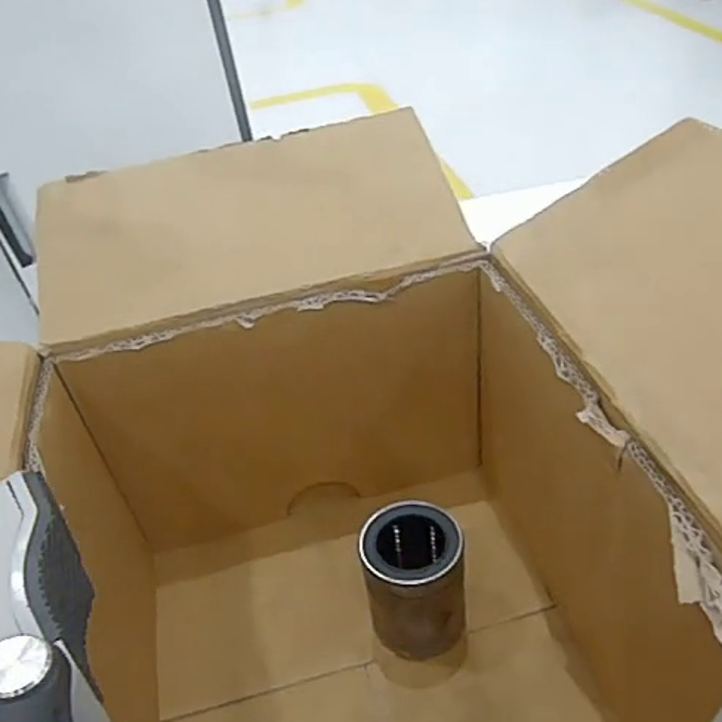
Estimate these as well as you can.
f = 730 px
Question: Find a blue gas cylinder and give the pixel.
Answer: Not in frame

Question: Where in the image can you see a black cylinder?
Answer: x=412, y=594

